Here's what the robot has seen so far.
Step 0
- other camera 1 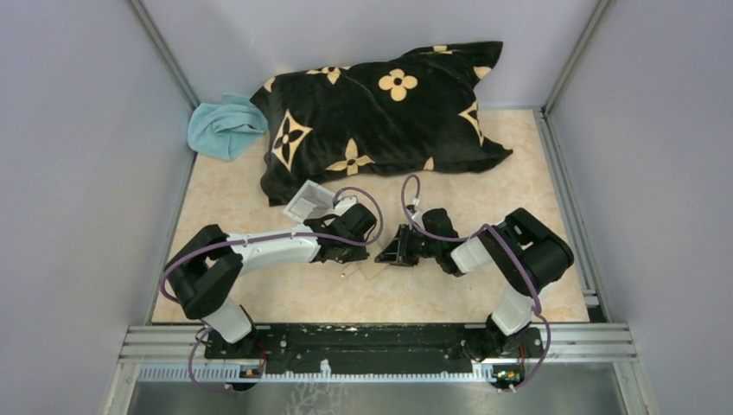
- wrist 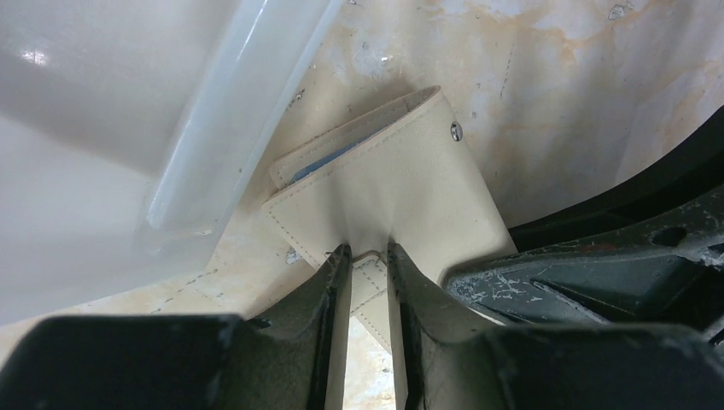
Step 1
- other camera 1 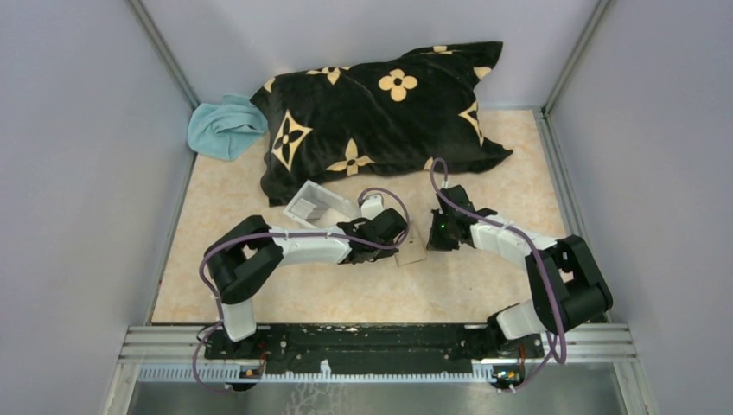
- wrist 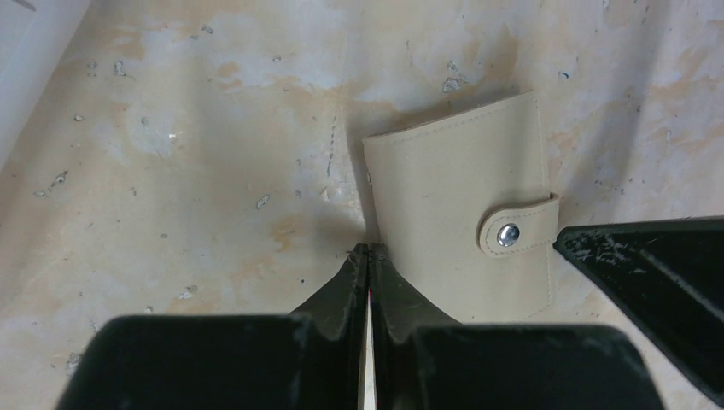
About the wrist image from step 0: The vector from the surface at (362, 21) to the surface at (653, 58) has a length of 138 mm.
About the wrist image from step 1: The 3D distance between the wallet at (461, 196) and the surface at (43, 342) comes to 154 mm.
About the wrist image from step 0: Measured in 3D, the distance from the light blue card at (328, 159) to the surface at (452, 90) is 58 mm.
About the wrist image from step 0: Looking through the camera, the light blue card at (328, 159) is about 144 mm away.
